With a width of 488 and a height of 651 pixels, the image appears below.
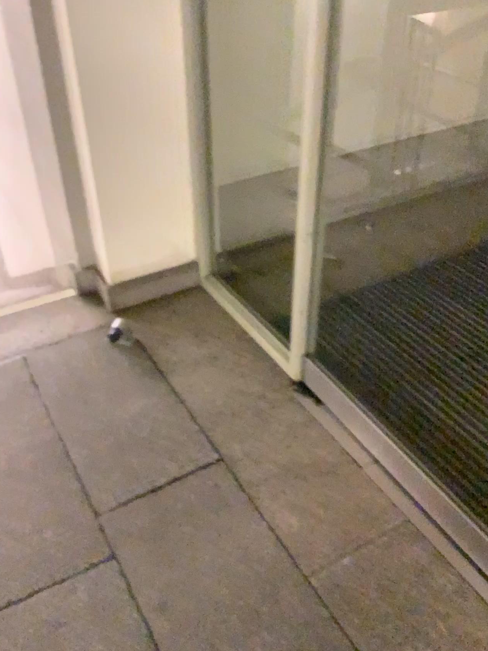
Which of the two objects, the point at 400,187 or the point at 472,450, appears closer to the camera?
the point at 472,450

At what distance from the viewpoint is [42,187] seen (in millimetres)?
2577

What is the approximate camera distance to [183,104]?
1958 mm

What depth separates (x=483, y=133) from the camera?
2.91 meters

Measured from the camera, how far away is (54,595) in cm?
136

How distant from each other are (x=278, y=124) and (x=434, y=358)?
3.36ft

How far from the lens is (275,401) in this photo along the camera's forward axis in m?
1.88

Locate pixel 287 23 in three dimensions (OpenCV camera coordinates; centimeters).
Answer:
(15, -102, 210)

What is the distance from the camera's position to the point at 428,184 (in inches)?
115

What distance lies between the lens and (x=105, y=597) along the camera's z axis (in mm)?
1358

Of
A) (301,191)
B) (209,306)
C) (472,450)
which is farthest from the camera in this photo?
(209,306)

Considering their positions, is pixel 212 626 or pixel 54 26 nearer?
pixel 212 626

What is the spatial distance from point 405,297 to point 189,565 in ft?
4.42

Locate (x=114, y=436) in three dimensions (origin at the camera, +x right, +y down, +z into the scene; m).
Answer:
(-0.37, 0.32, 1.77)

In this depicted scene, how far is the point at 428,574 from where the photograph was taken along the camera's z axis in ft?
4.63

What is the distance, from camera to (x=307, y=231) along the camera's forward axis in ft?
5.35

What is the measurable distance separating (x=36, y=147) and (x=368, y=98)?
134 cm

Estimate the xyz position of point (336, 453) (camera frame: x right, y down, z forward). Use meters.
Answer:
(0.26, 0.35, 1.71)

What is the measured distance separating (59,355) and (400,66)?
1.74 m

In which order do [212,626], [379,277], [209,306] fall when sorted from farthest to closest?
[379,277]
[209,306]
[212,626]

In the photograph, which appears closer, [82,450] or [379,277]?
[82,450]

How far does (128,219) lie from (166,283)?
0.30m

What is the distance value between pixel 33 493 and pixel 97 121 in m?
1.14
